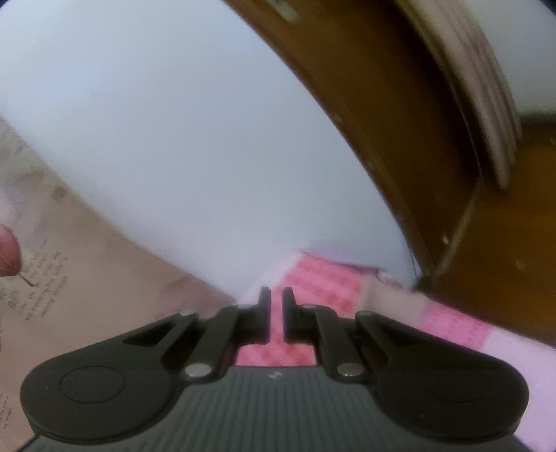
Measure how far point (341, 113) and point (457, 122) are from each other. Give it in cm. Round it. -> Straight line: 51 cm.
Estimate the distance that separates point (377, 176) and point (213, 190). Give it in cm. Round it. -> Estimated: 35 cm.
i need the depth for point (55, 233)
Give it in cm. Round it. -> I'd say 28 cm.
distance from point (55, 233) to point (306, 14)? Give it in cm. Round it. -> Around 63 cm.
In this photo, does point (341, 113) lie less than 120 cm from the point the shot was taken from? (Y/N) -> Y
